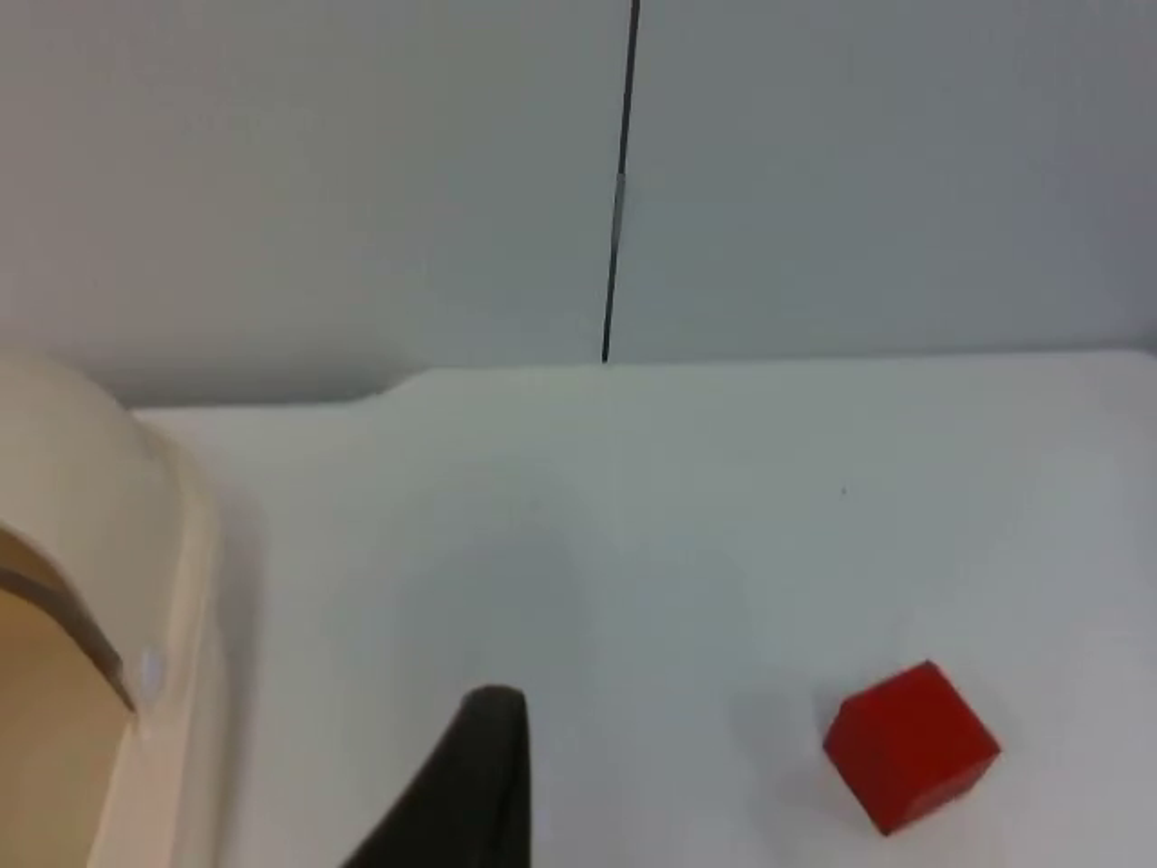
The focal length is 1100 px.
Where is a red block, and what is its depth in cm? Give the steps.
Position in the image: (908, 745)
Opposite edges: (846, 786), (966, 702)
Size in pixels = sqrt((966 - 846)**2 + (786 - 702)**2) = 146 px
Real size ~ 6.7 cm
Distance from the camera = focal length * real size / size in pixels = 1100 * 6.7 / 146 = 50.5 cm
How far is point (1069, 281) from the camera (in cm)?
66.1
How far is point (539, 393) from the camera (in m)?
0.670
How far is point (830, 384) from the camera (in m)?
0.686
